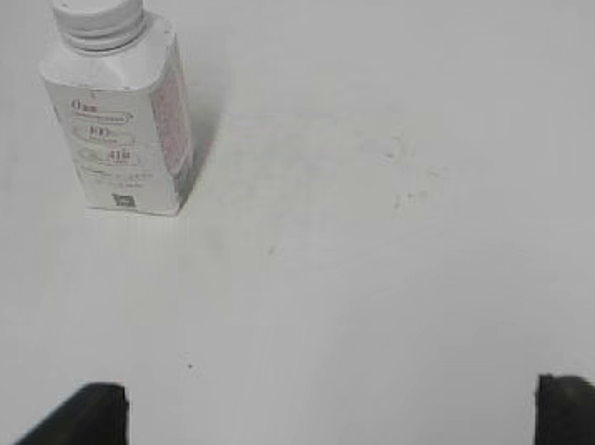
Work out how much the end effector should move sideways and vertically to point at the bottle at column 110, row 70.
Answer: 0.096 meters left / 0.001 meters up.
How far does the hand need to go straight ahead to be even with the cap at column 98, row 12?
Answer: 0.272 meters.
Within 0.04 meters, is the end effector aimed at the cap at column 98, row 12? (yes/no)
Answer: No.
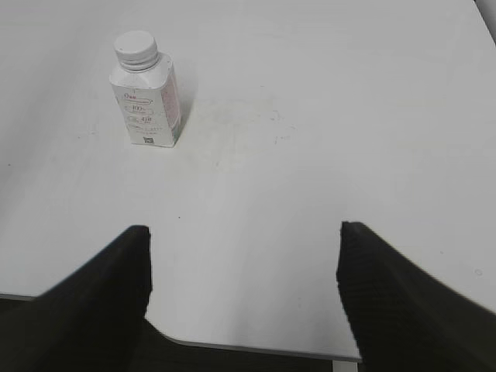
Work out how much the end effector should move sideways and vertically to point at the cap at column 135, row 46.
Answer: 0.098 meters left / 0.032 meters up.
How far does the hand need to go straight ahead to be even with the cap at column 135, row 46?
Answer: 0.278 meters.
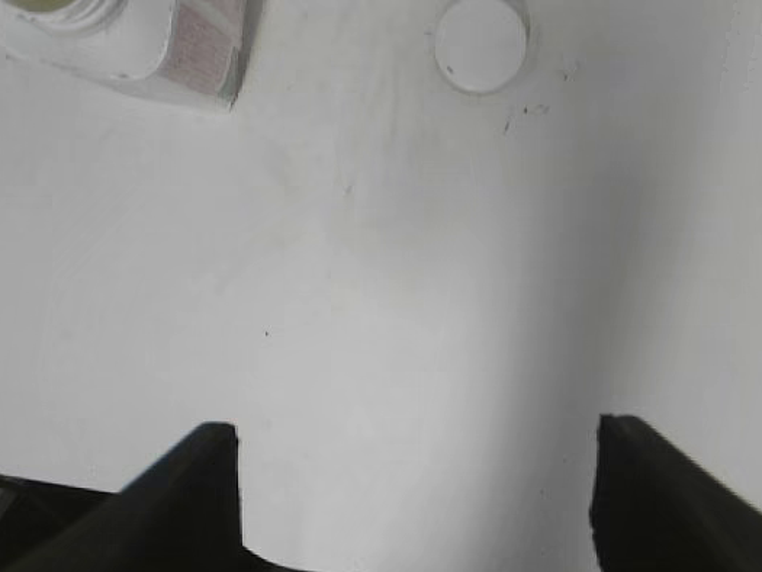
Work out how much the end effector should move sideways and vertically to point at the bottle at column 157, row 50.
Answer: 0.078 meters left / 0.058 meters up.
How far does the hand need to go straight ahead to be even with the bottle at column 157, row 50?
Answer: 0.140 meters.
